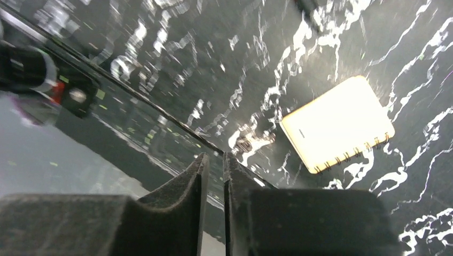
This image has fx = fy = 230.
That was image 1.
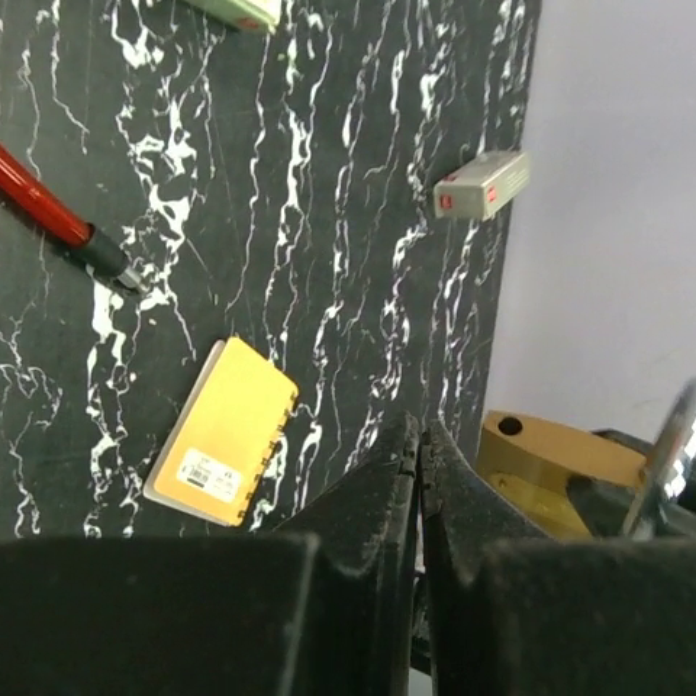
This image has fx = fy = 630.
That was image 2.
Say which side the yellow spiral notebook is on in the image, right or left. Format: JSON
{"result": "left"}
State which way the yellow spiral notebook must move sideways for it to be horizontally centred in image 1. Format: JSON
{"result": "left"}
